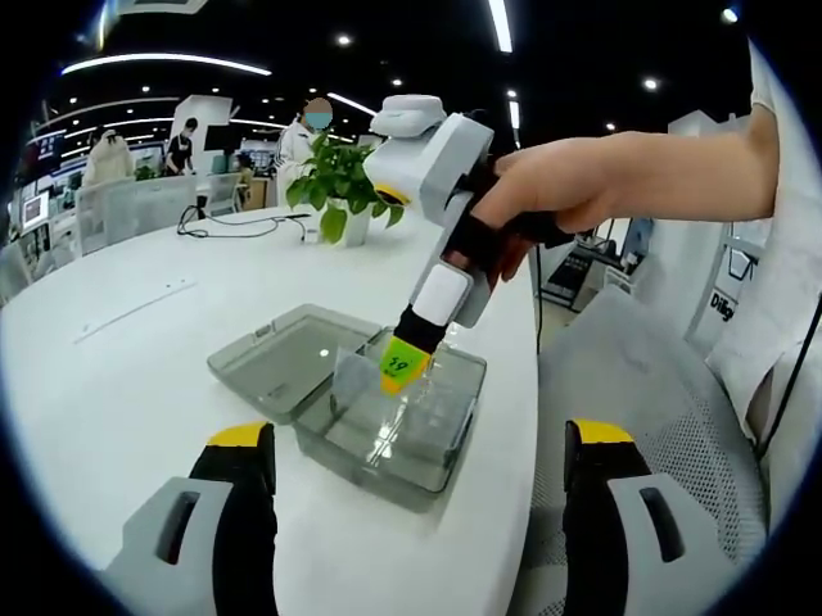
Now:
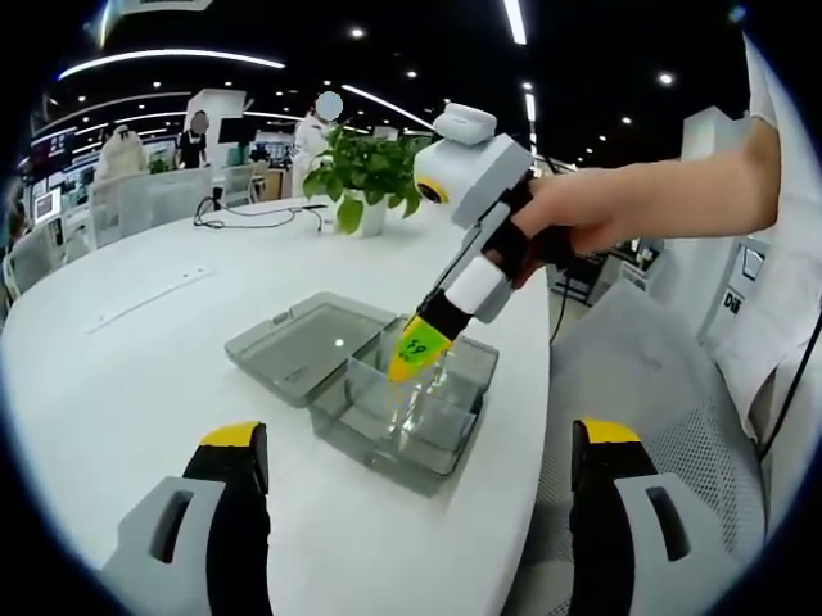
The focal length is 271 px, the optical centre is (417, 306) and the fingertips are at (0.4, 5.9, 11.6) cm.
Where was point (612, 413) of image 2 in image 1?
[603, 416]
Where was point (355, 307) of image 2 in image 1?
[338, 319]
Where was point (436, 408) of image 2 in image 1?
[424, 422]
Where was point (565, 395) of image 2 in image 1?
[555, 404]
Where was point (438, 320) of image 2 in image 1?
[412, 335]
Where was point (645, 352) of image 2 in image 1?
[633, 355]
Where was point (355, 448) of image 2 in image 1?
[341, 465]
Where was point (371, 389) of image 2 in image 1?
[357, 404]
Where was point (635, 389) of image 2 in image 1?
[625, 394]
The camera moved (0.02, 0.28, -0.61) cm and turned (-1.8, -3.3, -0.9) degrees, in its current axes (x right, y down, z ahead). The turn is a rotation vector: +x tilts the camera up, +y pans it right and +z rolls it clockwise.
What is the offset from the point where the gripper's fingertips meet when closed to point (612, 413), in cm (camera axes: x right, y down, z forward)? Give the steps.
Match in image 1: (603, 416)
Lens distortion: too large to triangulate
Depth by eye: about 20.1 cm
Right of the camera: about 19.3 cm
Down from the camera: about 10.7 cm
Offset = (right, down, depth) - fingertips = (19.3, 10.7, 20.1) - (0.4, 5.9, 11.6) = (18.9, 4.8, 8.5) cm
Between the fingers? no
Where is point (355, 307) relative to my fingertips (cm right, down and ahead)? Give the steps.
Match in image 1: (338, 319)
Lens distortion: small
Without the rotation = (338, 319) rotated by (1.8, 3.3, 0.9) degrees = (355, 309)
Parallax in y = 309 - 307 = 2 px, too small to triangulate
Depth by eye: about 32.7 cm
Right of the camera = (x - centre x) * depth / focal length = (355 - 417) * 32.7 / 271 = -7.5 cm
Down from the camera = (y - centre y) * depth / focal length = (307 - 306) * 32.7 / 271 = 0.1 cm
Offset = (right, down, depth) - fingertips = (-7.5, 0.1, 32.7) - (0.4, 5.9, 11.6) = (-7.9, -5.8, 21.1) cm
Between the fingers? no
